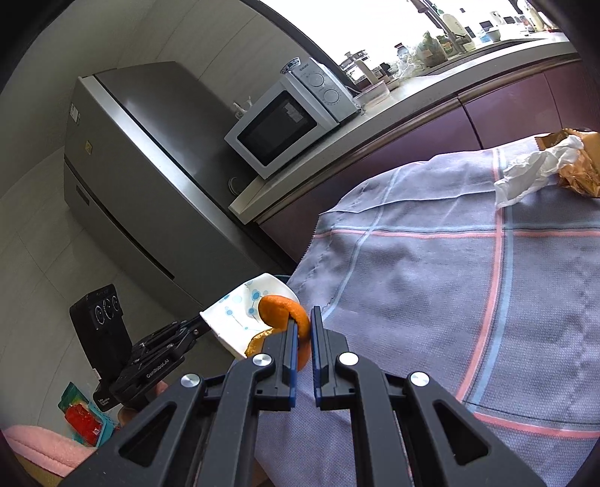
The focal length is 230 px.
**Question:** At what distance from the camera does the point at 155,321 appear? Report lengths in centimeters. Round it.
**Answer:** 124 centimeters.

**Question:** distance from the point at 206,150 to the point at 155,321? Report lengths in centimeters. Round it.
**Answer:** 111 centimeters.

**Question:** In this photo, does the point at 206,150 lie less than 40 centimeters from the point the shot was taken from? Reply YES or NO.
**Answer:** NO.

